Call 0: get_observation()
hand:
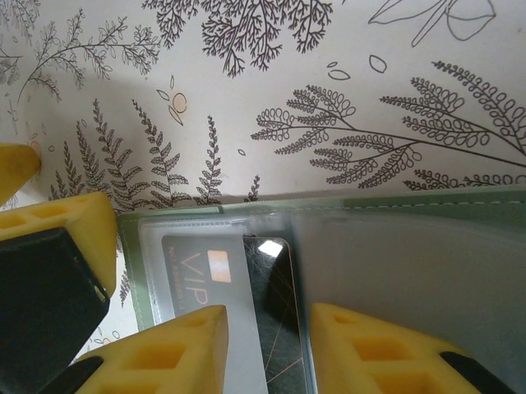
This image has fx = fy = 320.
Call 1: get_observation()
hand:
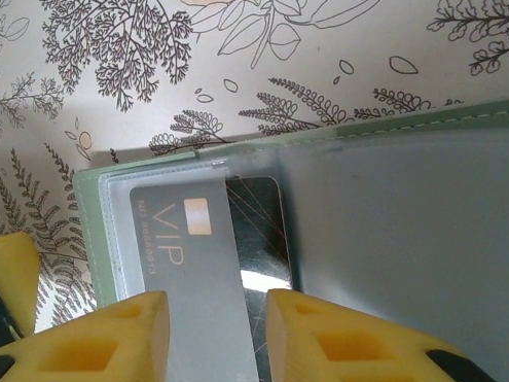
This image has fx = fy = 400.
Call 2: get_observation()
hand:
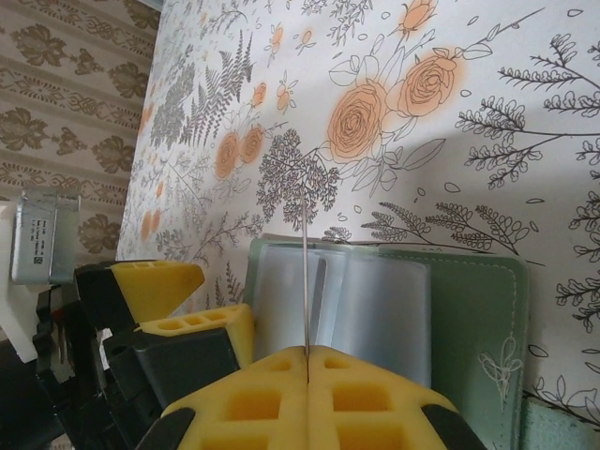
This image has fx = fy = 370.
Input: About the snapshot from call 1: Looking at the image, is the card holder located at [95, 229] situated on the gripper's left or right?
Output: Left
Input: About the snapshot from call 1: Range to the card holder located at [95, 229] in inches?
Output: Roughly 6.0 inches
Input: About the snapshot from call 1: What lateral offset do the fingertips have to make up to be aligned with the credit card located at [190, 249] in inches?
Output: 0.3 inches left
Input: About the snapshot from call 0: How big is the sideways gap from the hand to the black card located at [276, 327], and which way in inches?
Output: 0.1 inches right
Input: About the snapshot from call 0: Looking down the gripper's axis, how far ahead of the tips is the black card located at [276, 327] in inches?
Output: Roughly 0.4 inches
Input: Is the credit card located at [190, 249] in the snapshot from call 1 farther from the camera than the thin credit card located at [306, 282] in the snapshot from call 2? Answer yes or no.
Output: No
